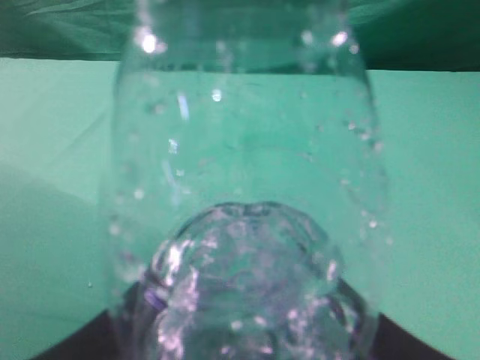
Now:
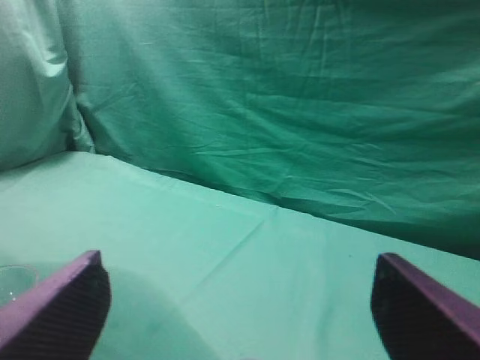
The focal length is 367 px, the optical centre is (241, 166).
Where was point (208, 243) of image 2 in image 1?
[71, 113]
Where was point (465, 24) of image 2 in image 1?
out of view
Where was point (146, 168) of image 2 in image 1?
out of view
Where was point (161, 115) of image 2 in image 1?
out of view
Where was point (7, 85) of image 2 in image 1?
out of view
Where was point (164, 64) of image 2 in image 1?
out of view
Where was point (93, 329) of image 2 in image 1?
on the gripper
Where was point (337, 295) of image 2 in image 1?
[250, 128]
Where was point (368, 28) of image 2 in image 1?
out of view
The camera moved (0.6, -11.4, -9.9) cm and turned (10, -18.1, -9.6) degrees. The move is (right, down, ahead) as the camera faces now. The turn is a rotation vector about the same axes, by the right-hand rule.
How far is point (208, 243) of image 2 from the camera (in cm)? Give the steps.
In image 1: (71, 113)
Lens distortion: small
Corrected for the turn = (71, 113) rotated by (-10, 18.1, 9.6) degrees = (203, 164)
Disparity in y = 164 - 243 = -79 px
Pixels from centre = 164 - 166 = -2 px
Depth = (focal length * move down - pixels from centre * move ahead) / disparity = (367 * (-11.4) - (-2) * (-9.9)) / (-79) = (-4183.8 - 19.8) / (-79) = -4203.6 / (-79) = 53.2 cm
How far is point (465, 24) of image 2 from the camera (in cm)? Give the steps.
In image 1: out of view, so can't triangulate
Depth by eye ~ 38.3 cm
